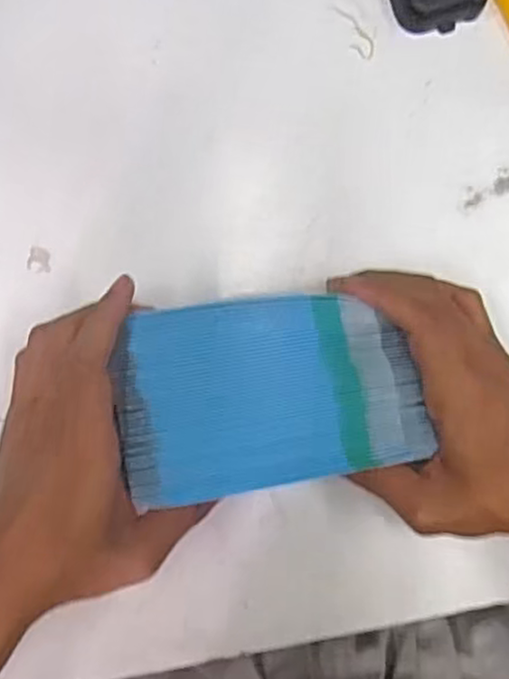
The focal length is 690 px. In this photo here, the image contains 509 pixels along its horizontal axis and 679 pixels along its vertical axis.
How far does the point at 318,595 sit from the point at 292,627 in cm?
2.3

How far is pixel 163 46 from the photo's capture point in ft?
1.222

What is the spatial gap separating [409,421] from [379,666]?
0.530ft

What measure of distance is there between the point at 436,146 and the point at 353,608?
0.260m

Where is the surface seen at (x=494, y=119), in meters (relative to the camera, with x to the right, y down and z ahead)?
(0.135, -0.124, 0.383)

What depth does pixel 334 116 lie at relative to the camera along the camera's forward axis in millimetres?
378

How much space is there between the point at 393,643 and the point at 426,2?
36.1 centimetres

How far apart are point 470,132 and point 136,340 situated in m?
0.221

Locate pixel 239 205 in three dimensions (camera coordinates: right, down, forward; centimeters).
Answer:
(-0.9, -7.5, 37.9)

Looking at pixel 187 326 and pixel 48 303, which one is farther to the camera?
pixel 48 303

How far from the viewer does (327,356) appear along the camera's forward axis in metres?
0.325

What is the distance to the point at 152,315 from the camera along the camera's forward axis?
0.319 metres

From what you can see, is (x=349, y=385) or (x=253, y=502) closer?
(x=349, y=385)

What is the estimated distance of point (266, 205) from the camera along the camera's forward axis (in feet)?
1.244

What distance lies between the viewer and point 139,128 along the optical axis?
0.375 meters

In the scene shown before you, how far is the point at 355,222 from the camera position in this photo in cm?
37.9

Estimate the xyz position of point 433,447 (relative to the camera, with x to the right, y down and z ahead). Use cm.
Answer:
(8.4, 5.1, 32.5)

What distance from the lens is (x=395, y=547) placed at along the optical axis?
385 mm

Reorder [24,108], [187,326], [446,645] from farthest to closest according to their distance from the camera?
[446,645], [24,108], [187,326]

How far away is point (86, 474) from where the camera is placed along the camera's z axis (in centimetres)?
31.5

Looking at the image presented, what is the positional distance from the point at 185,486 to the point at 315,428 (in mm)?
67

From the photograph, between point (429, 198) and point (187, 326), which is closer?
point (187, 326)

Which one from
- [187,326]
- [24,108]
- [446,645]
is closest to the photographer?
[187,326]
